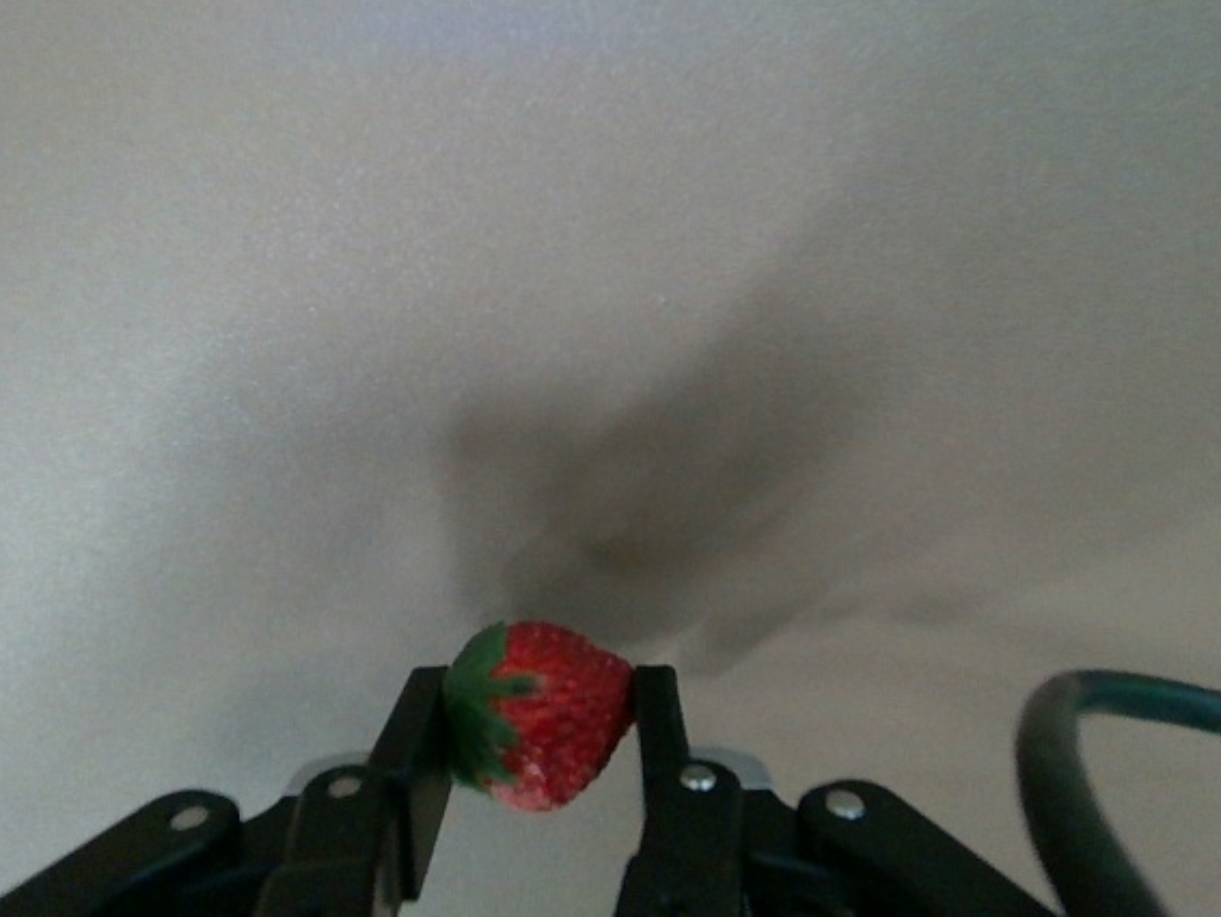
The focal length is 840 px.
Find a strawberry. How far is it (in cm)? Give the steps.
Position in the image: (538, 700)
Edges: (447, 672), (611, 754)
Span in pixels = √((611 - 447)² + (754 - 672)²) = 183 px
Physical span ≈ 3.1 cm
Depth = focal length × physical span / span in pixels = 840 × 3.1 / 183 = 14.2 cm
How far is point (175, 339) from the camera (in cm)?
15.6
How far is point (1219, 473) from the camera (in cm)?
15.5
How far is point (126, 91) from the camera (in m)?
0.14
